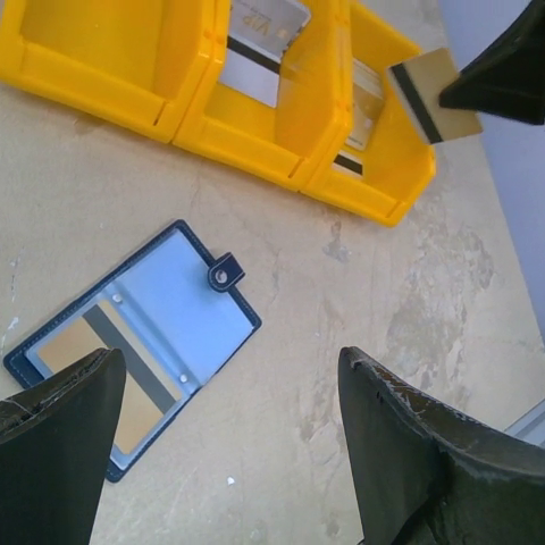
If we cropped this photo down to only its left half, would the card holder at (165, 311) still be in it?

yes

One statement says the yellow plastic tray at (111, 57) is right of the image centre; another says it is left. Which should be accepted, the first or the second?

the second

